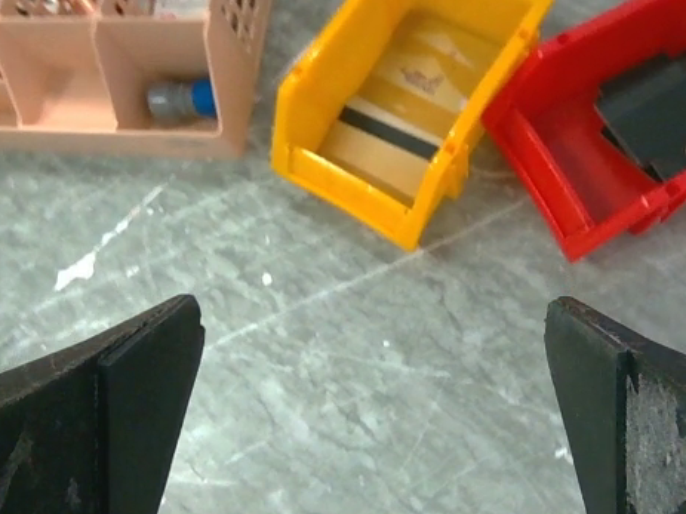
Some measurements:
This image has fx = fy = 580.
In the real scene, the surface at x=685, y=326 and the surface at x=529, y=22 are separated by 21.6 cm, point to point.
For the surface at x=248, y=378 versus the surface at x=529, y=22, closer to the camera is the surface at x=529, y=22.
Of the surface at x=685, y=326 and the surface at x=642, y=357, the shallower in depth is the surface at x=642, y=357.
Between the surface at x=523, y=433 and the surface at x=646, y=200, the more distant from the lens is the surface at x=523, y=433.
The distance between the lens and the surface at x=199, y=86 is 44.3 cm.
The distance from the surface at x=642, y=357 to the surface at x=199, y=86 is 41.0 cm.
